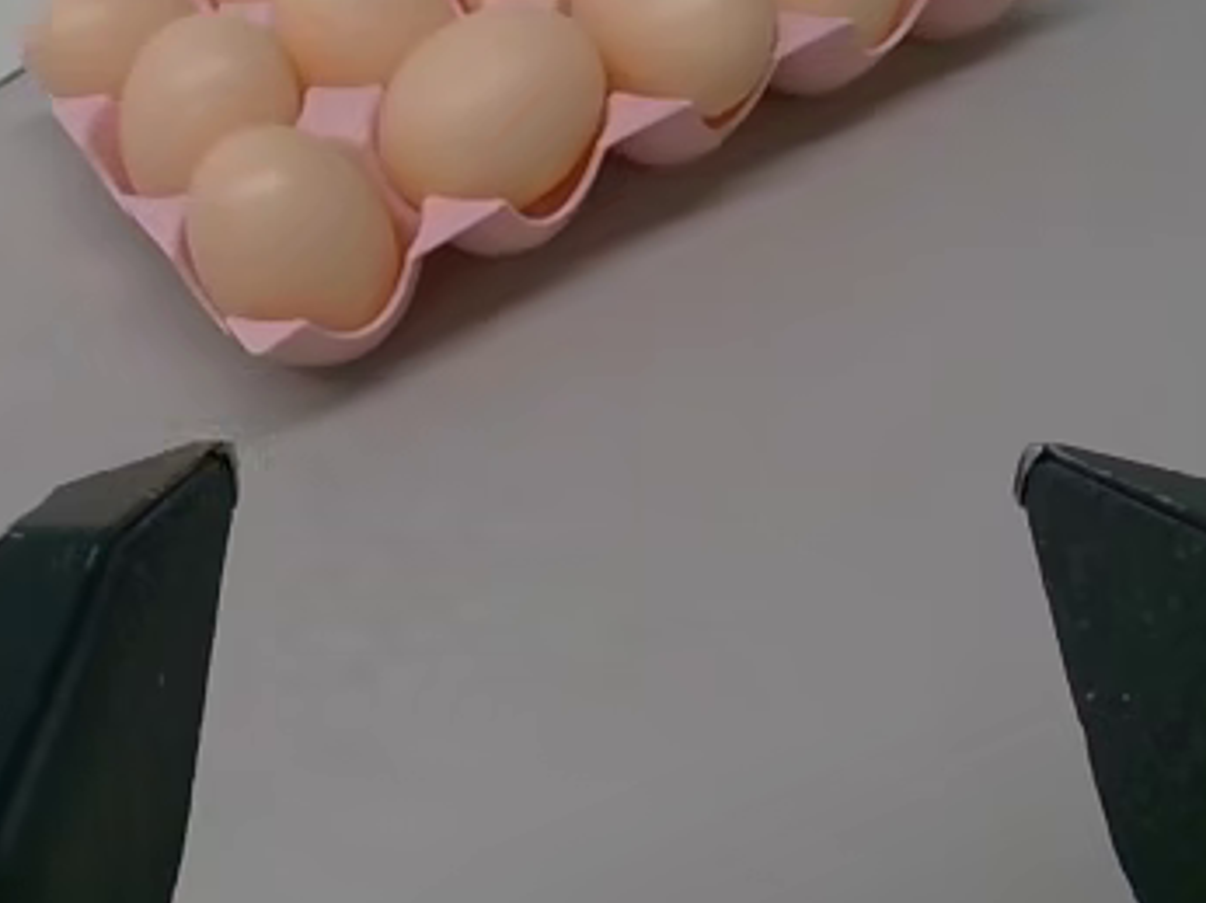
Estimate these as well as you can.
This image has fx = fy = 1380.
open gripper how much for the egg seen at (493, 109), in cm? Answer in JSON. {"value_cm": 4.3}
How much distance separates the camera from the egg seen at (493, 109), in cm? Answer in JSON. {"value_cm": 26.1}
